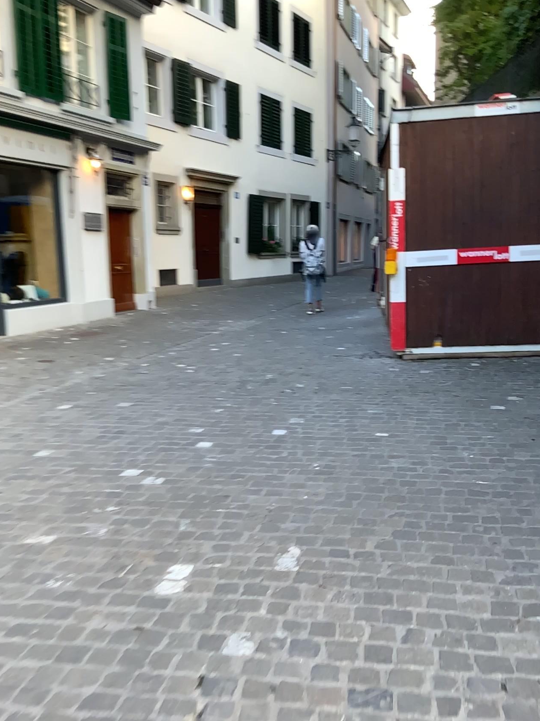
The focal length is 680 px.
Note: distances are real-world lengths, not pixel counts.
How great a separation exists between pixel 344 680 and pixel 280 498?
145 cm

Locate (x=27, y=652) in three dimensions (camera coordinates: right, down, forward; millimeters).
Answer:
(-723, 869, 2039)

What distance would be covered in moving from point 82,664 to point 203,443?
2.36 meters

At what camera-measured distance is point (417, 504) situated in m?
3.11

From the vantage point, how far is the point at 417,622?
6.96 ft

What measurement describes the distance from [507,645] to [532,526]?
92 cm

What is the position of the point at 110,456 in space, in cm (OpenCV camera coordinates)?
(-95, 58, 409)

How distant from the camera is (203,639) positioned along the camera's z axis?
207 centimetres

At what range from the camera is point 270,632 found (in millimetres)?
2095

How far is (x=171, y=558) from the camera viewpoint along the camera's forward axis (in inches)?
104

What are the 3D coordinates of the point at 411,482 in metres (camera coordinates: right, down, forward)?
(0.71, 0.61, 3.41)

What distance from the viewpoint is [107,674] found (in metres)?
1.92

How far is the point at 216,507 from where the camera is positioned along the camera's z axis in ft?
10.5

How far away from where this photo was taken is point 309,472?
3.65m

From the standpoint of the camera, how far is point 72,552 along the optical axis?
9.00ft

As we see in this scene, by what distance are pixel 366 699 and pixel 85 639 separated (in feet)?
2.88
